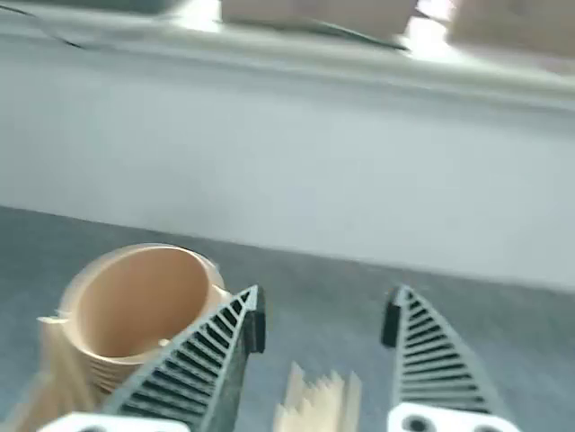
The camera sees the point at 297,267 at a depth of 49.1 cm.
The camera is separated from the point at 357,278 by 48.5 cm.
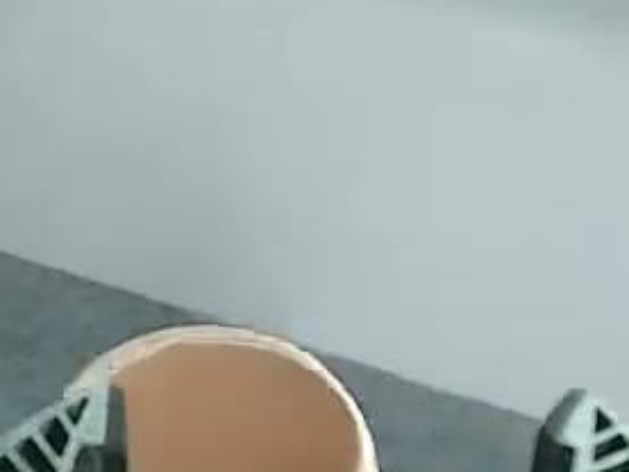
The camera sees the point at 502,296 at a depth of 50.5 cm.
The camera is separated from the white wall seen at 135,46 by 49.5 cm.
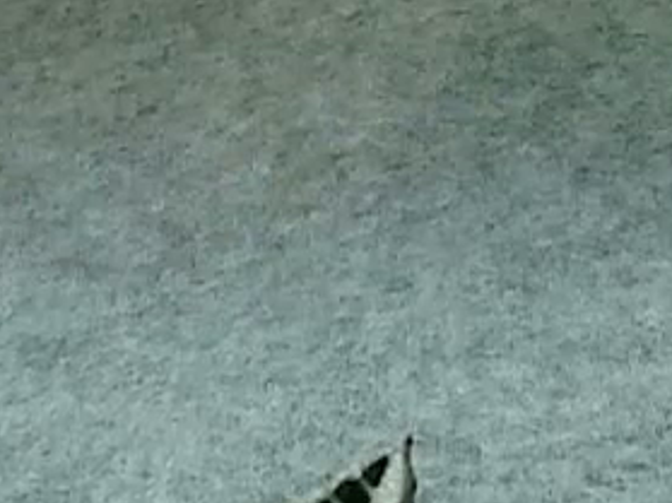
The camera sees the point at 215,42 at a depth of 35.5 cm.
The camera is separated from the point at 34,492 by 24.8 cm.
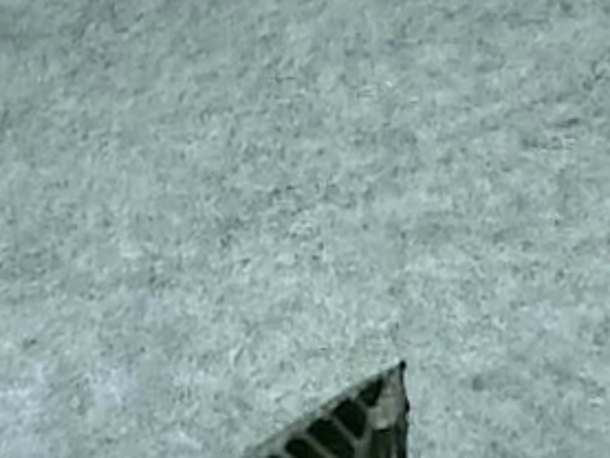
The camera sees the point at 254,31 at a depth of 24.3 cm.
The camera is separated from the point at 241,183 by 22.3 cm.
